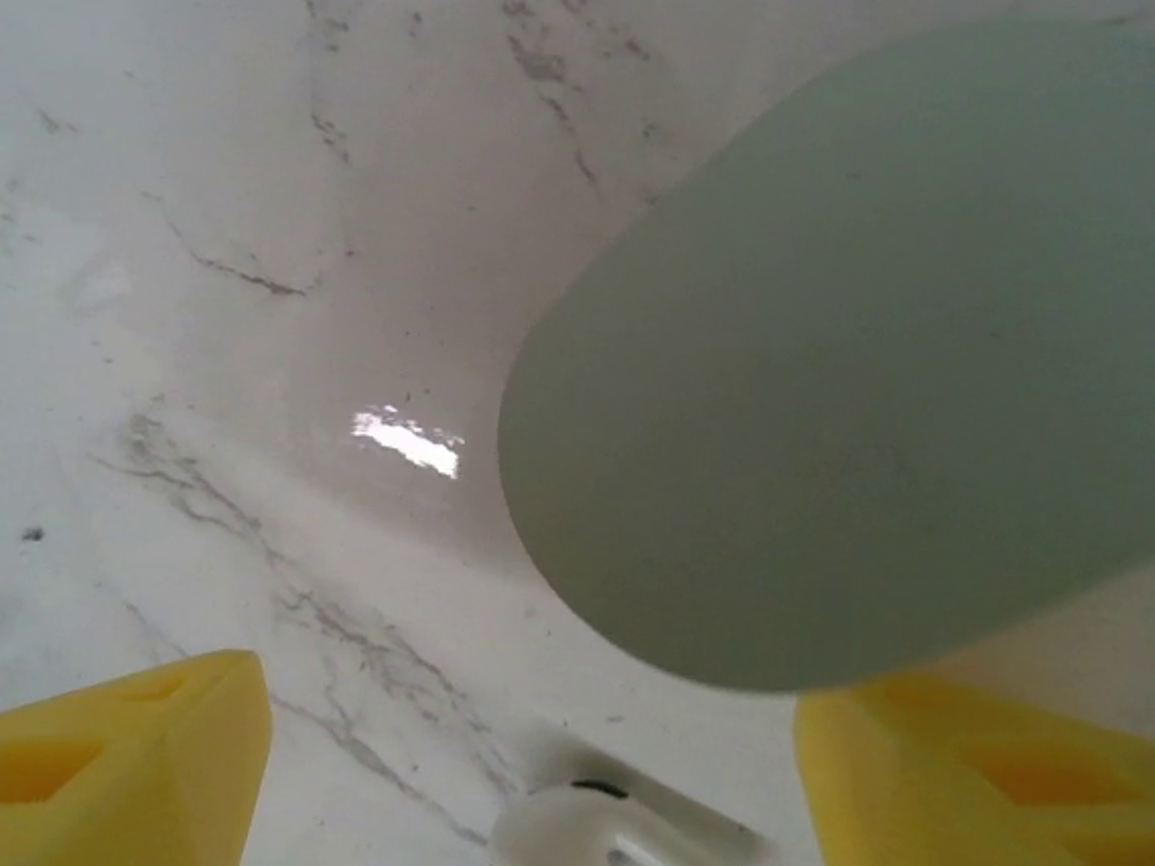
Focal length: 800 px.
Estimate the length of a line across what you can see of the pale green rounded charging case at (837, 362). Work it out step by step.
Physical size ≈ 5.9 cm
Edges: (837, 69), (837, 684)
Size in the image = 684 - 69 = 615 px
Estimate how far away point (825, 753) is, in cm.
8.5
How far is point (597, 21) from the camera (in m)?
0.078
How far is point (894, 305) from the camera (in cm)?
6.7
